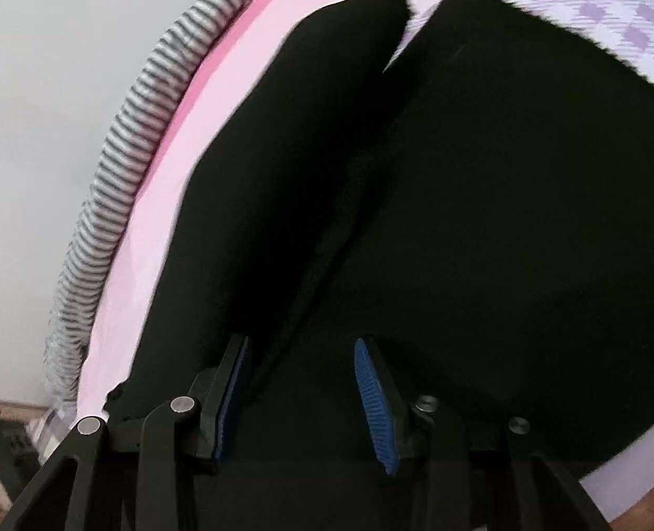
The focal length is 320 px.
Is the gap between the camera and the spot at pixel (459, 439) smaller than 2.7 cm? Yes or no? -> No.
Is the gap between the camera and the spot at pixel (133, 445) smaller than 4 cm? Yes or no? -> No.
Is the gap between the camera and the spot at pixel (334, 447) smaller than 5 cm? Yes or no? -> No.
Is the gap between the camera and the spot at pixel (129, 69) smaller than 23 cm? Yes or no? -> No.
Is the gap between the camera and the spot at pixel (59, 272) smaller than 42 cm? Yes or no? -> No.
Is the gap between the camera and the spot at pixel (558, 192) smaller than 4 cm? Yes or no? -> No.
